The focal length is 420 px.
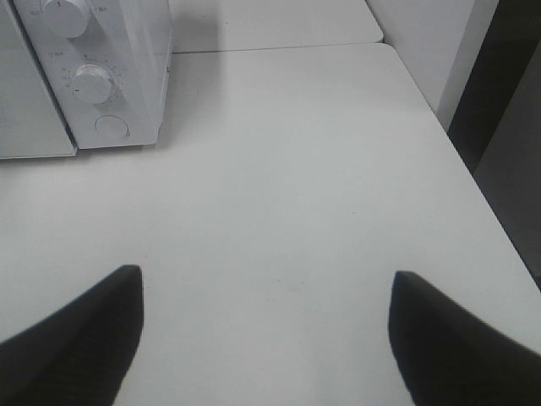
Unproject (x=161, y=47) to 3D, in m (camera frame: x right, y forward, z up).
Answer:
(-0.148, 0.576, 0.189)

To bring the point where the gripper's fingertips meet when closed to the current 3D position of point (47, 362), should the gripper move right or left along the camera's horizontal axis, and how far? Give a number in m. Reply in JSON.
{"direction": "left", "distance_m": 0.036}

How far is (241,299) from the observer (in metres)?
0.382

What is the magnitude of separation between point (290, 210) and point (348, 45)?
36.9 centimetres

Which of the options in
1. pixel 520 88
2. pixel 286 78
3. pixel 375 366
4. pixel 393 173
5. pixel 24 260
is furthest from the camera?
pixel 520 88

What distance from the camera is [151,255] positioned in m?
0.414

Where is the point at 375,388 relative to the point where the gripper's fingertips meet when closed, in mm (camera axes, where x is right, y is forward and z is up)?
(80, 209, -124)

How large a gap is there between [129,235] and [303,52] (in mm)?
412

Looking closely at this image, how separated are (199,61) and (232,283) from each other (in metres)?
0.400

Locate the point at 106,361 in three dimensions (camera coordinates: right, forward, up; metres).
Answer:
(-0.036, 0.093, -0.038)

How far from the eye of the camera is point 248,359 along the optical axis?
0.345 meters

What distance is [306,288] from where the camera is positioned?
38.9 centimetres

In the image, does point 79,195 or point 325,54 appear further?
point 325,54

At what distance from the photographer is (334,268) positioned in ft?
1.323

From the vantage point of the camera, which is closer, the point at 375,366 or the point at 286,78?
the point at 375,366

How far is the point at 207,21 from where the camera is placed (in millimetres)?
752

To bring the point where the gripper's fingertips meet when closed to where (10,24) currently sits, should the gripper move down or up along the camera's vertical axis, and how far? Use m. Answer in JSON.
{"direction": "up", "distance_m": 0.180}

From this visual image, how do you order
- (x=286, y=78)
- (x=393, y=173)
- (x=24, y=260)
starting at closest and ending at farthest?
1. (x=24, y=260)
2. (x=393, y=173)
3. (x=286, y=78)

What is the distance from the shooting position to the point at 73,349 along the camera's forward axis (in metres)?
0.076

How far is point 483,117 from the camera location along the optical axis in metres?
1.280

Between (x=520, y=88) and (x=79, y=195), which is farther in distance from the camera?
(x=520, y=88)

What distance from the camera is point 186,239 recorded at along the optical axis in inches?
16.83

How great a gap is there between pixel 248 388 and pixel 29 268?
0.239m

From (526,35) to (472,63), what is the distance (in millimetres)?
786

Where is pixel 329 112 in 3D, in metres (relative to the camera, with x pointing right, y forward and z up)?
(0.078, 0.572, 0.101)

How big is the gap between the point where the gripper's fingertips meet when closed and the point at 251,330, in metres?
0.258

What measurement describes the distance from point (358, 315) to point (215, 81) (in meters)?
0.401
